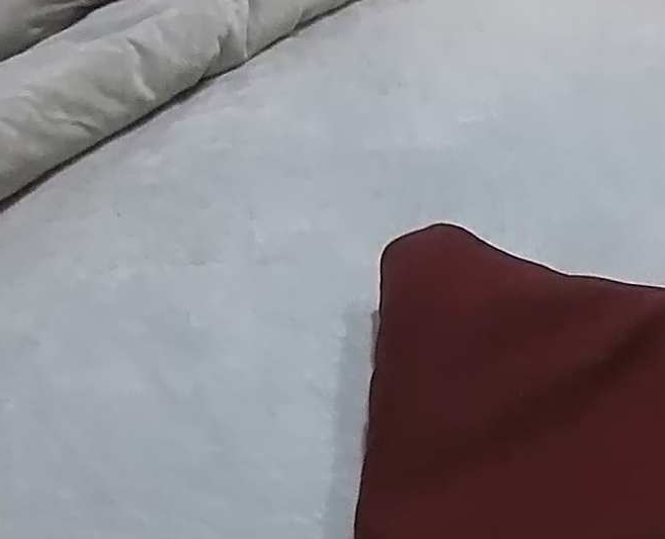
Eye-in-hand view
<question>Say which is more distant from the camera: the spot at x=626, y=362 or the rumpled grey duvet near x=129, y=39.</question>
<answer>The rumpled grey duvet near x=129, y=39</answer>
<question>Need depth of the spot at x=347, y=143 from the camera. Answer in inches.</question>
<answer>21.5 inches</answer>
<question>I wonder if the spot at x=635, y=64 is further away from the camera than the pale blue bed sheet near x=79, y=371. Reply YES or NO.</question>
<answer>YES</answer>
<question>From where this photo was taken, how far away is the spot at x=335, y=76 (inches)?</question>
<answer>26.7 inches</answer>
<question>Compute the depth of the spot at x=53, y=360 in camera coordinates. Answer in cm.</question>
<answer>39.4 centimetres</answer>
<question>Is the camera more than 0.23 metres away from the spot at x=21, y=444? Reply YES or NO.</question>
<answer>YES</answer>
